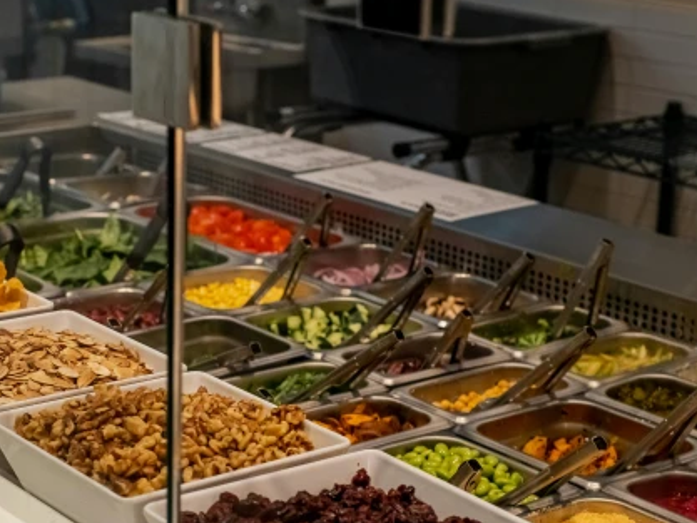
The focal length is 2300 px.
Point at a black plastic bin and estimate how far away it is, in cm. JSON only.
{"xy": [458, 69], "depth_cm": 379.4}
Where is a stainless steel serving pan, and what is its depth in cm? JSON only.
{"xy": [97, 223], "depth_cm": 267.9}
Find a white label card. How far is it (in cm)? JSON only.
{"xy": [417, 189], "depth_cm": 282.4}
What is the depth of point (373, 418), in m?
2.259
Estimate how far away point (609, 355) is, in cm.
243.2
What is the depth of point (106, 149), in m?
2.764
